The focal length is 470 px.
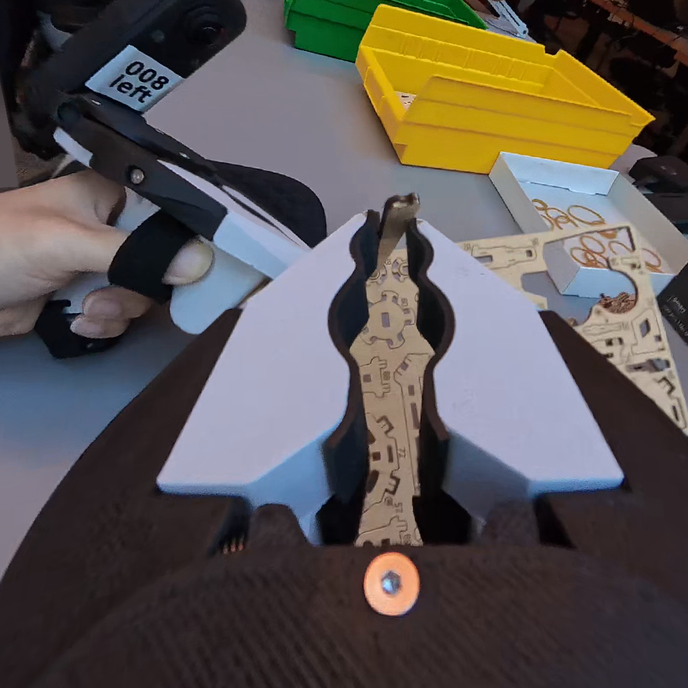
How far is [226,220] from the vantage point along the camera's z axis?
0.614 ft

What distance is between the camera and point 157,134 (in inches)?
9.17

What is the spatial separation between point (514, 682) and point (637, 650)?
1.3 cm

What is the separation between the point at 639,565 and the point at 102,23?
0.270 meters

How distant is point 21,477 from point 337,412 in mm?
205

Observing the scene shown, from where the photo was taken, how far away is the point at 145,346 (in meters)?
0.277

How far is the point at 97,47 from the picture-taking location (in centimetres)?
20.5

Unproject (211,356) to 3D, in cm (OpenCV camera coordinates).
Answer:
(-2.3, 0.0, 9.0)

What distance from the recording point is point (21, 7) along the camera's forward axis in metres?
0.895

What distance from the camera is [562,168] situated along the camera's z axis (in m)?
0.480

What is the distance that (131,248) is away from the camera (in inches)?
7.70

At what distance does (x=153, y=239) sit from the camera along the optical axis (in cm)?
19.5

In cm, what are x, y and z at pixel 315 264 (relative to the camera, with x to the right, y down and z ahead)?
(-0.6, -2.0, 10.9)

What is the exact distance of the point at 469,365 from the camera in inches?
3.23

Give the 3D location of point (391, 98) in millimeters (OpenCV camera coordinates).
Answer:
(50, -258, 439)

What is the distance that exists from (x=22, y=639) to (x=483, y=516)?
57 mm
